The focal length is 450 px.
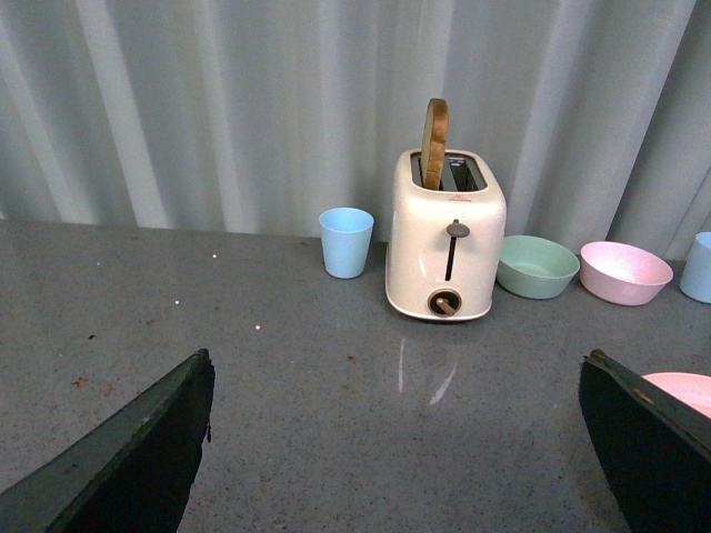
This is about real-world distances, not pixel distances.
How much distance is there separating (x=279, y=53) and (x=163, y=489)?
2.122ft

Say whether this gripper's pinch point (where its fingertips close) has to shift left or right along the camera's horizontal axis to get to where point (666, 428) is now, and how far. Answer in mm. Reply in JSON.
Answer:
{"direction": "right", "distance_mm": 44}

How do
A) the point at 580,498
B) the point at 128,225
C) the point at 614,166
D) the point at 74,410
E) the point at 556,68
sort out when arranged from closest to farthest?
the point at 580,498
the point at 74,410
the point at 556,68
the point at 614,166
the point at 128,225

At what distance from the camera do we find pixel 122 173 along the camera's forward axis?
0.734m

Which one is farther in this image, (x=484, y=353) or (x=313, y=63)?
(x=313, y=63)

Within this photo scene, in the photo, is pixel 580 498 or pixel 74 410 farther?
pixel 74 410

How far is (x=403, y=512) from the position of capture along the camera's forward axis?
1.145 ft

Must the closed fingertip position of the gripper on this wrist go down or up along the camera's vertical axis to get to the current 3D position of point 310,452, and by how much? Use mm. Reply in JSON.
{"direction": "down", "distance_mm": 139}

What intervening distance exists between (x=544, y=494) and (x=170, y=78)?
701 millimetres

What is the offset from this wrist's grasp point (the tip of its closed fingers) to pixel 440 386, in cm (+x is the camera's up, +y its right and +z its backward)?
(-9.9, 8.1, -36.4)

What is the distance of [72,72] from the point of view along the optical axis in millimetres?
667

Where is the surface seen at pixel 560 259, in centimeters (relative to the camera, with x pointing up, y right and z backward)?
(2.0, 30.7, -65.9)

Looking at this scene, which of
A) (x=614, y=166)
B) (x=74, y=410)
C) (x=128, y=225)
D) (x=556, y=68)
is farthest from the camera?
(x=128, y=225)

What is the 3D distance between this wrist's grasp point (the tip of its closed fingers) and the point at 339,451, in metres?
0.326

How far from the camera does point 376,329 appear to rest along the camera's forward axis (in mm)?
547

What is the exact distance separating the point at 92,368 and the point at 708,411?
627 mm

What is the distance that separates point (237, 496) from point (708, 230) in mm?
768

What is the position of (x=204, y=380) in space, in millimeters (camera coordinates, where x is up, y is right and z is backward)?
(-23, -32, -95)

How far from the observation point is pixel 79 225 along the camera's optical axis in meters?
0.766

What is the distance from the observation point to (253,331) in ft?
1.760

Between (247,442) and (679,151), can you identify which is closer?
(247,442)

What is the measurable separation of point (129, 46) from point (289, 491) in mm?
604

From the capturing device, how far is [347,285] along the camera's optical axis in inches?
24.65

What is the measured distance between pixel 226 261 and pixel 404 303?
0.964 ft

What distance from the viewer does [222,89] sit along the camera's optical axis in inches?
24.30

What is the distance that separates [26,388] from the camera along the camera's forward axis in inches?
17.70

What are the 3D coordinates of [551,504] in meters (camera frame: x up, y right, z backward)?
(-0.189, 0.160, -0.358)
